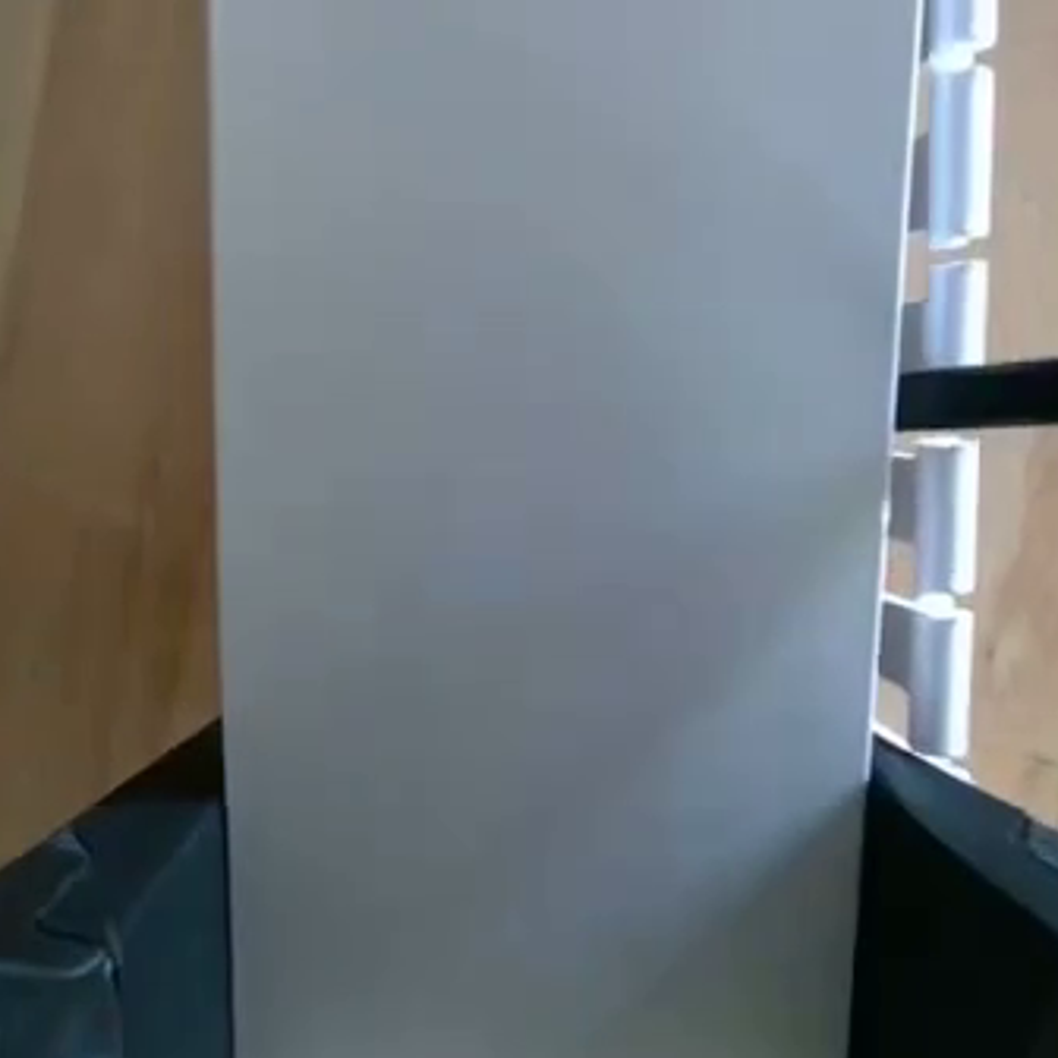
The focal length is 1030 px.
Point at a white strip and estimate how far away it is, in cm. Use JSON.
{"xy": [562, 231], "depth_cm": 7.3}
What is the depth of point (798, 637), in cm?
7.7
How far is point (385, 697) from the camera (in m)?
0.077
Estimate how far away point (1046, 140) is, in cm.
12.8
